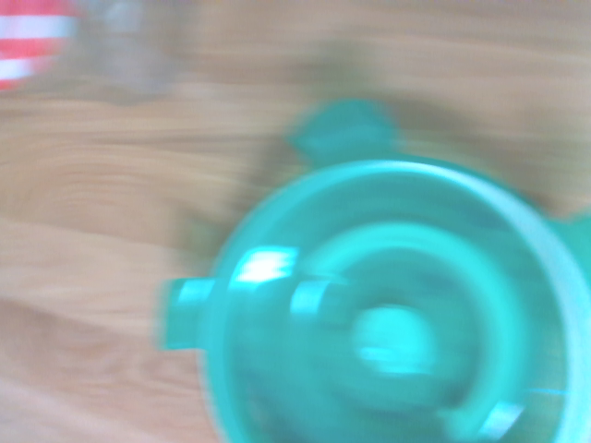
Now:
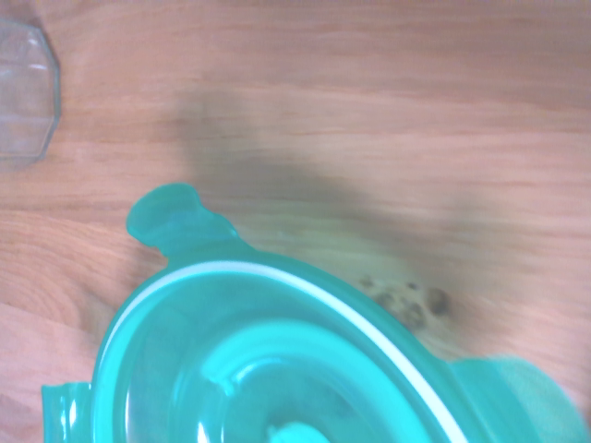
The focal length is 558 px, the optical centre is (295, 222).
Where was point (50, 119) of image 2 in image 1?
[176, 61]
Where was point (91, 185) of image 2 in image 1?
[210, 120]
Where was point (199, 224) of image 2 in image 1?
[319, 154]
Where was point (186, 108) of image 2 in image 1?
[319, 56]
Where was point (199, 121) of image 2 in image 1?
[330, 68]
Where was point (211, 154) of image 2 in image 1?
[339, 96]
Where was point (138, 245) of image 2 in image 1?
[253, 173]
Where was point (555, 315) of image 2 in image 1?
out of view
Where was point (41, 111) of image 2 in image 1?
[165, 52]
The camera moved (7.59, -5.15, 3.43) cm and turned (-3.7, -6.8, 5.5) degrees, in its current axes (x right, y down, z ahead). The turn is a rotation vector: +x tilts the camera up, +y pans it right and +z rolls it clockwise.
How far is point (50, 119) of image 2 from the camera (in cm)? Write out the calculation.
In image 1: (176, 61)
Lens distortion: small
Without the rotation = (176, 61) rotated by (3.7, 6.8, -5.5) degrees = (226, 34)
Disparity in x = 226 − 50 = 176 px
Pixels from centre = 226 − 295 = -69 px
Depth = (focal length × move right − pixels from centre × move ahead) ÷ disparity = (558 × 7.59 − (-69) × 3.43) ÷ 176 = (4235.22 − (-236.67)) ÷ 176 = 4471.89 ÷ 176 = 25.4 cm
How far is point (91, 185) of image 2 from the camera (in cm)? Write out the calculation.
In image 1: (210, 120)
Lens distortion: small
Without the rotation = (210, 120) rotated by (3.7, 6.8, -5.5) degrees = (265, 89)
Disparity in x = 265 − 91 = 174 px
Pixels from centre = 265 − 295 = -30 px
Depth = (focal length × move right − pixels from centre × move ahead) ÷ disparity = (558 × 7.59 − (-30) × 3.43) ÷ 174 = (4235.22 − (-102.9)) ÷ 174 = 4338.12 ÷ 174 = 24.9 cm
